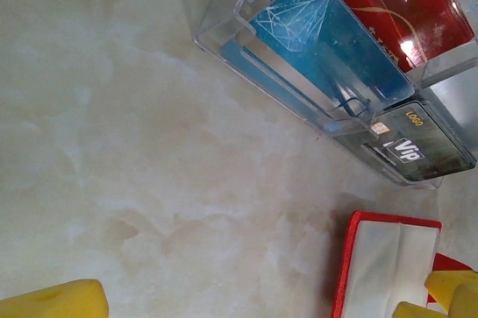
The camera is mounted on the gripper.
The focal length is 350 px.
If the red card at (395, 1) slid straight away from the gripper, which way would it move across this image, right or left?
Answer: right
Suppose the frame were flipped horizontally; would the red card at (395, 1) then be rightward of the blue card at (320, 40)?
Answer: no
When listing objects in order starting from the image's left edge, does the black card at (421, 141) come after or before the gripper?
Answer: after
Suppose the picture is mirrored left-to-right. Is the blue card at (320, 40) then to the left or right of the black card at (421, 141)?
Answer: right
